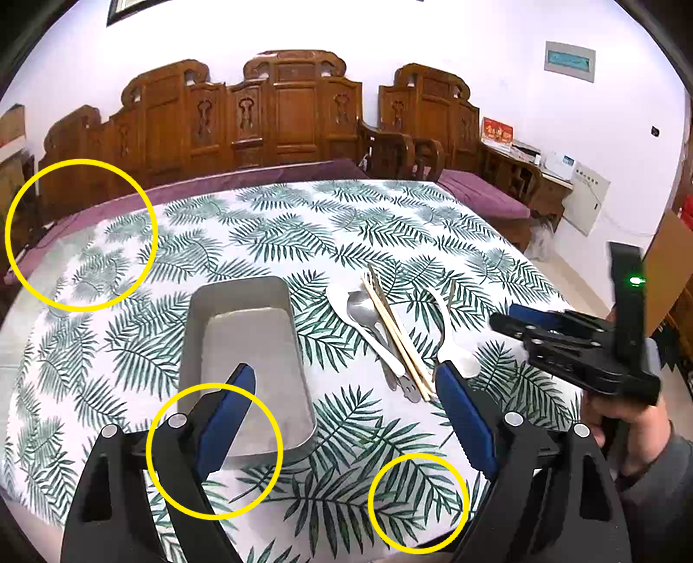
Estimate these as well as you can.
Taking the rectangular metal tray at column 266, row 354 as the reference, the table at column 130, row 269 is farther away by 9.3 cm.
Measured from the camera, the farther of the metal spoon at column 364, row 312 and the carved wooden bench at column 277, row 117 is the carved wooden bench.
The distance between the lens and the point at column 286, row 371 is 28.1 cm.
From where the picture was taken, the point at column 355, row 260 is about 44.5 cm away.
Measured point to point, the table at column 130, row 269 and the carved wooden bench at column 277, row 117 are 108.3 cm apart.
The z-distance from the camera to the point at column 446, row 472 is 20.6 cm.
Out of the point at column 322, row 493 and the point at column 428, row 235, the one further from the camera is the point at column 428, row 235.
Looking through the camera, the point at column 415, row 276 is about 42.6 cm away.
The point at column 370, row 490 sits 19.3 cm from the camera.
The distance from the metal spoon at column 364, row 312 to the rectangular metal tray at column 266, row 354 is 13.2 cm.
